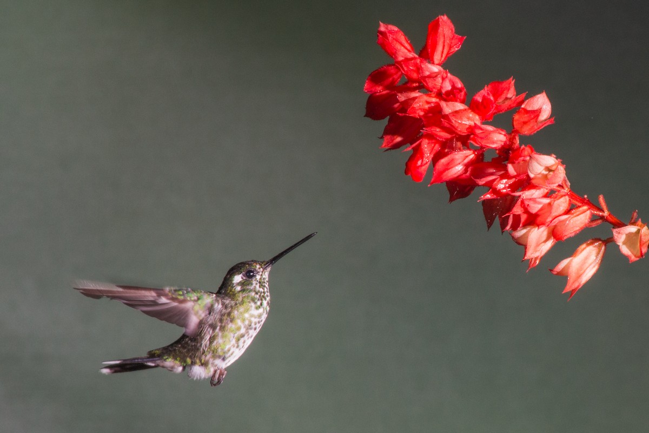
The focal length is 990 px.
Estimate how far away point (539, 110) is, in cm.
30.4
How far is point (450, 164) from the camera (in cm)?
31.1
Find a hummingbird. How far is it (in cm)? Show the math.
Position in the image: (198, 319)
Edges: (105, 361), (313, 235)
Apparent size = √((313 − 105)² + (361 − 235)²) = 243 px
True size ≈ 10.8 cm
Distance = focal length × true size ÷ apparent size = 990 × 10.8 ÷ 243 = 44.0 cm
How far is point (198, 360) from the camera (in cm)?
45.2
